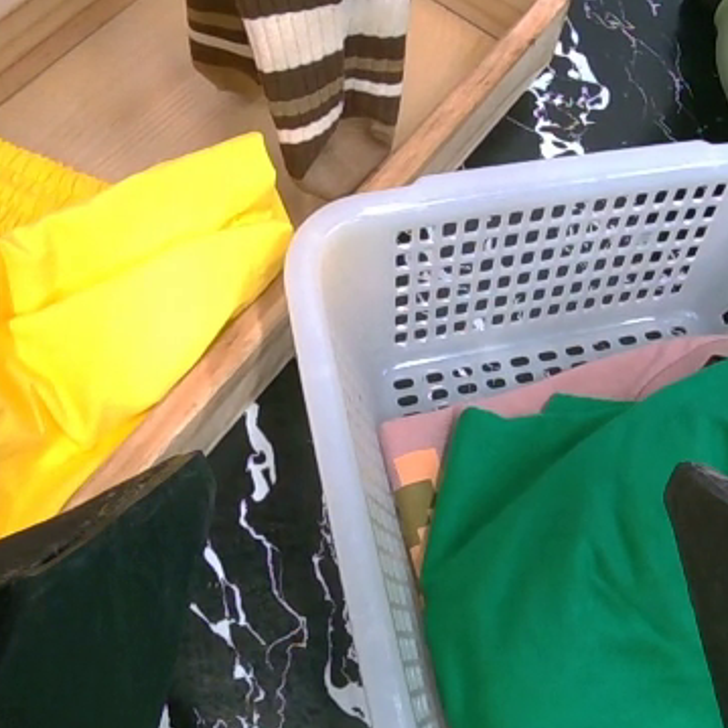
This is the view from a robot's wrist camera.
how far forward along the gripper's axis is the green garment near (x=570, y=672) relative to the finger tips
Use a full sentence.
To be level with the green garment near (x=570, y=672), the gripper must still advance 2.3cm.
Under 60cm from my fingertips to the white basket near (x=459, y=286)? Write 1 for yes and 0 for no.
1
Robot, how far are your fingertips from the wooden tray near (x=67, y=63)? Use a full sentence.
The straight-line distance between the gripper tips and the wooden tray near (x=67, y=63) is 42.3cm.
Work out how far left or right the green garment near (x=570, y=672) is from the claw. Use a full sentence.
The TCP must translate sideways to align with the green garment near (x=570, y=672), by 4.4cm to the right.
